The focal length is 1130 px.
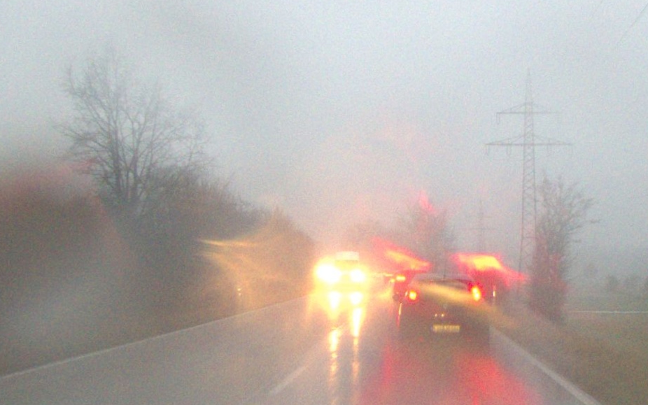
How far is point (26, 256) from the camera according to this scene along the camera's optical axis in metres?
80.9

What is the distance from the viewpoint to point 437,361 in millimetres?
19344

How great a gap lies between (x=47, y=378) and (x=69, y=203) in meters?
66.1

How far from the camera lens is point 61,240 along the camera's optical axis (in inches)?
3201

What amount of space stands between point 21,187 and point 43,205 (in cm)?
185

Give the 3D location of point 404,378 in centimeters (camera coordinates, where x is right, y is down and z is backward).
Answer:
(139, 289, -1932)

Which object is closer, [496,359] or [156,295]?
[496,359]

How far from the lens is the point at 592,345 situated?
20.9m

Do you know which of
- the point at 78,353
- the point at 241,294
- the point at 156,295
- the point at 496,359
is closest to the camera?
the point at 496,359

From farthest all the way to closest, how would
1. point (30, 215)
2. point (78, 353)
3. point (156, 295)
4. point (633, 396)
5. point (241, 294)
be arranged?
1. point (30, 215)
2. point (156, 295)
3. point (241, 294)
4. point (78, 353)
5. point (633, 396)

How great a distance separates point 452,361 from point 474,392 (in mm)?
648

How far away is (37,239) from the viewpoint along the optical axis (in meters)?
80.7

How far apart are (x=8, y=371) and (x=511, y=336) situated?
809 centimetres

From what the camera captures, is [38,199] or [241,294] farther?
[38,199]

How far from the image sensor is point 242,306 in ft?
138

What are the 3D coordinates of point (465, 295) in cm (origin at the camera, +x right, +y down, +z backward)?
(245, 154, -1937)

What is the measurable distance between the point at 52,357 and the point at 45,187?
63.9 metres

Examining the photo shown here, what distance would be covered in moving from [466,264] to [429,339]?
4.60 ft

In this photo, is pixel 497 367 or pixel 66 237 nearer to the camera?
pixel 497 367

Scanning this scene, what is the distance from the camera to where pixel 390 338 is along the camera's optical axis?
64.0 feet

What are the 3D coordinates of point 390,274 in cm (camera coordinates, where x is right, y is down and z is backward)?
(284, 292, -4792)

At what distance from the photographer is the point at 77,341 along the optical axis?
77.4 ft

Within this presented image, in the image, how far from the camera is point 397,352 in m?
19.3
